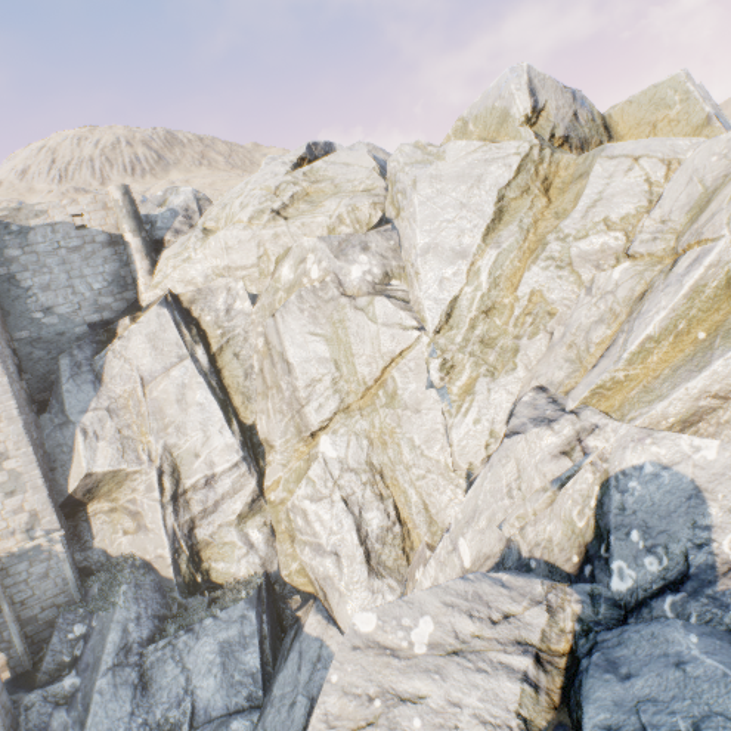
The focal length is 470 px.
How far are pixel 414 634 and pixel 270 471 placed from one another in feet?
43.7

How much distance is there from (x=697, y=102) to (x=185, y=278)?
22612 millimetres

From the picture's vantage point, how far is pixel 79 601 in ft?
67.1

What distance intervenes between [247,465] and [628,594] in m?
15.5

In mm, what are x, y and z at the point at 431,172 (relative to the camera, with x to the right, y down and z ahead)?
(2453, -7114, 16988)

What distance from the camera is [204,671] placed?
16.9m

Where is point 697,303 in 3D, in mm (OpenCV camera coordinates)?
(6221, -1172, 8609)

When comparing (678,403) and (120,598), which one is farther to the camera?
(120,598)

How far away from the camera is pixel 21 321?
73.1ft

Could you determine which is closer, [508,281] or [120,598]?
[508,281]

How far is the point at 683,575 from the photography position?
20.9ft

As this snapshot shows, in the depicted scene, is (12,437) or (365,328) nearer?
(365,328)

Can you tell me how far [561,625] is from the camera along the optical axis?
6972 millimetres

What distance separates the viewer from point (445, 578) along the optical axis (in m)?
11.1

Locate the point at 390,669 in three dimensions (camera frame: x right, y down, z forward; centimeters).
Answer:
(36, 427, 681)

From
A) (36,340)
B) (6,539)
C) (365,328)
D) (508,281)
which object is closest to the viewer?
(508,281)

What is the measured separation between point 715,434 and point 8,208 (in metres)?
27.8

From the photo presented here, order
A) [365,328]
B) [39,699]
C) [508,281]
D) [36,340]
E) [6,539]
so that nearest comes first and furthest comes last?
[508,281]
[365,328]
[39,699]
[6,539]
[36,340]

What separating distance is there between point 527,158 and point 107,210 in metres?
20.0

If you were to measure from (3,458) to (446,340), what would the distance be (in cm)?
1830

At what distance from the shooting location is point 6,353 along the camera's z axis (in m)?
20.6

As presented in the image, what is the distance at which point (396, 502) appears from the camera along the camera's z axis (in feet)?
50.1

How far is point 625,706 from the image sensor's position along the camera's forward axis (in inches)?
217
